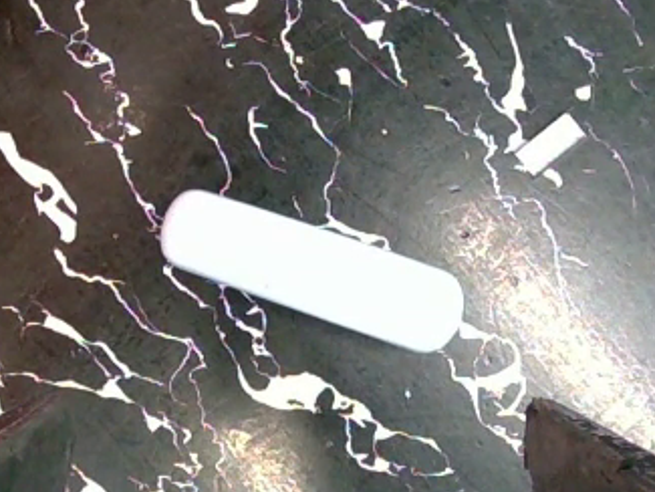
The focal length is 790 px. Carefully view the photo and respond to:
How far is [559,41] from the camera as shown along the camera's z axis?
307 mm

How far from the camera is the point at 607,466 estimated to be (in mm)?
108

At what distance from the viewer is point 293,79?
30.8 cm

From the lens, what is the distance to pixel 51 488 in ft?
0.45

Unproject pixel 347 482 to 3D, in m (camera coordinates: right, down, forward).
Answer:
(0.008, 0.092, 0.297)

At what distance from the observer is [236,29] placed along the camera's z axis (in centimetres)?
31.0

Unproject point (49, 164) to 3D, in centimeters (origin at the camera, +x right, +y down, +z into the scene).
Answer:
(-10.9, -3.2, 30.7)

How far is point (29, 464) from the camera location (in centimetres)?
12.4

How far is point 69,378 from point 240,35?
5.86 inches

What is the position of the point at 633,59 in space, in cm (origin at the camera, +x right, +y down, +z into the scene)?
(11.6, -7.0, 30.6)

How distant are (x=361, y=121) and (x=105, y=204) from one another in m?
0.10

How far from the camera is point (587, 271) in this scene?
0.988 ft

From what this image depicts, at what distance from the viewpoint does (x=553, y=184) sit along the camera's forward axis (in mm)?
304

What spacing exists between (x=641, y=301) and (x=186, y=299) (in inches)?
6.85

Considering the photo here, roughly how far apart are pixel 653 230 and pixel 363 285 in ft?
0.41

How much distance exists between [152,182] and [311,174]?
0.203 feet

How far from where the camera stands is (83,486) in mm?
299

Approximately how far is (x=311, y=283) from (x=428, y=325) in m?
0.04
